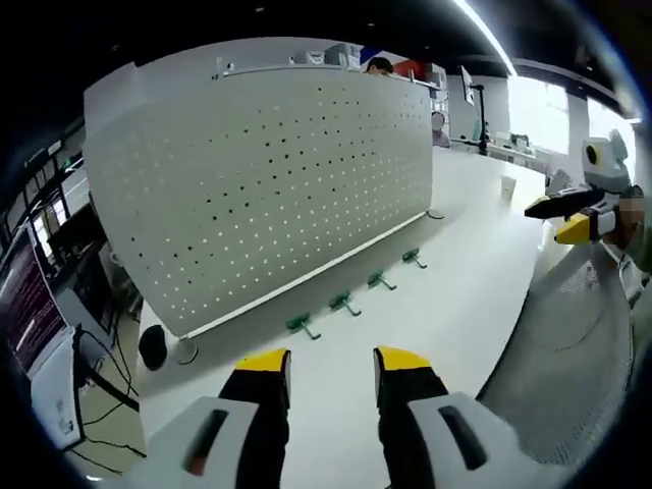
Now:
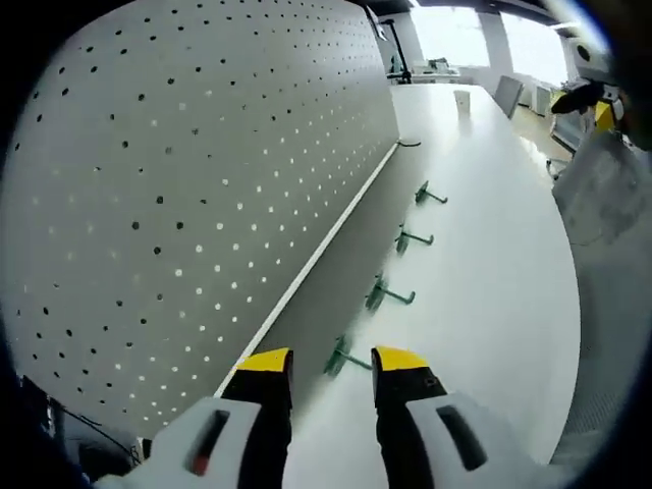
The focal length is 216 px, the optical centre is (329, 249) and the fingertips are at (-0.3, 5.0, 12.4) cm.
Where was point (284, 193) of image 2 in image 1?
[301, 229]
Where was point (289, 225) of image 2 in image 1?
[297, 250]
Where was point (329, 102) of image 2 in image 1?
[364, 161]
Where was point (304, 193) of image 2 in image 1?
[315, 233]
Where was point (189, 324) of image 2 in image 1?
[204, 281]
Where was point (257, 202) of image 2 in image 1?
[280, 228]
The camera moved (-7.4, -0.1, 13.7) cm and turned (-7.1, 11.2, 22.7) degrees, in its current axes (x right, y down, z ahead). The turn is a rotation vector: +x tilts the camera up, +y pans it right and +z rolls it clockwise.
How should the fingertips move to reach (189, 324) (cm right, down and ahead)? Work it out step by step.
In image 1: (204, 281)
Lens distortion: too large to triangulate
Depth ≈ 14.7 cm
Right of the camera ≈ -11.8 cm
Down from the camera ≈ 6.4 cm
From the fingertips = (right, down, depth) − fingertips = (-11.8, 6.4, 14.7) − (-0.3, 5.0, 12.4) = (-11.5, 1.4, 2.3) cm
If I closed now, would that point be between the fingertips? no
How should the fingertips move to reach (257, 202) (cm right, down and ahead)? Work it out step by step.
In image 1: (280, 228)
Lens distortion: too large to triangulate
Depth ≈ 18.7 cm
Right of the camera ≈ -6.6 cm
Down from the camera ≈ -4.3 cm
From the fingertips = (right, down, depth) − fingertips = (-6.6, -4.3, 18.7) − (-0.3, 5.0, 12.4) = (-6.3, -9.3, 6.3) cm
If I closed now, would that point be between the fingertips? no
